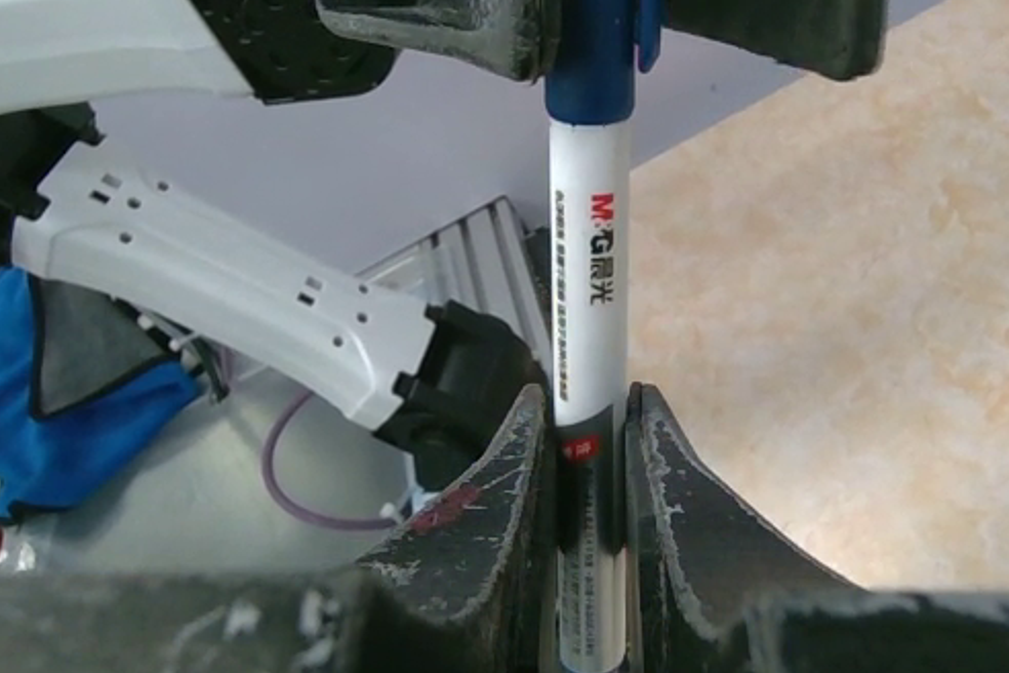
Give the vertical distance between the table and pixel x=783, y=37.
approximately 396 millimeters
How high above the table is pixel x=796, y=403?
approximately 0 millimeters
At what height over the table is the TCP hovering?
approximately 343 millimeters
